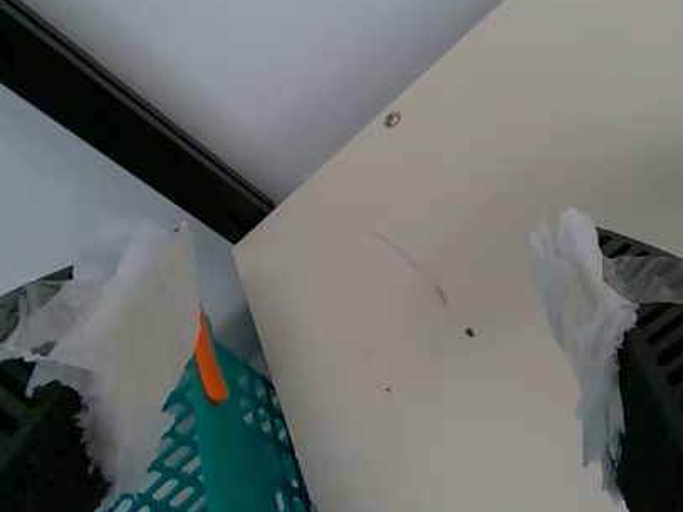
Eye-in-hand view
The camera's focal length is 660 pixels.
**Depth ordering question: the spot at (304, 422) in front of the spot at (551, 368) relative to the camera?**
No

**Depth ordering question: the spot at (371, 168) in front of the spot at (69, 460) relative to the camera?**
No

**Depth ordering question: the spot at (291, 155) in front of the spot at (224, 356) relative to the camera?**
No

**Camera-to-spot at (427, 66) range (millimetres)? Number only.**
572

**Estimate, in the real 3D scene, the distance from the spot at (291, 155) to the spot at (551, 368). (Unit: millimetres) Number only.**
335

**Compute the norm of the vector from the spot at (371, 168) to the spot at (224, 356). (Unit: millimetres) Number only.**
175

